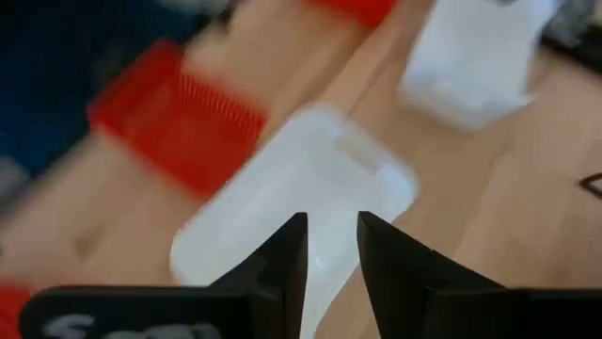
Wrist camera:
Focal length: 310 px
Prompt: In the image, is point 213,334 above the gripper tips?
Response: No.

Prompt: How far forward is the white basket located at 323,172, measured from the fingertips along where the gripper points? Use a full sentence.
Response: Along where the gripper points, the separation between its tips and the white basket located at 323,172 is 9.4 inches.

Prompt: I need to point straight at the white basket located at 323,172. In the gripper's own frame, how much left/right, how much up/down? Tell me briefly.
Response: Go 0.5 inches to the right and 2.8 inches down.

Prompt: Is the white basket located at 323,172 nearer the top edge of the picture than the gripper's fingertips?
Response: Yes.

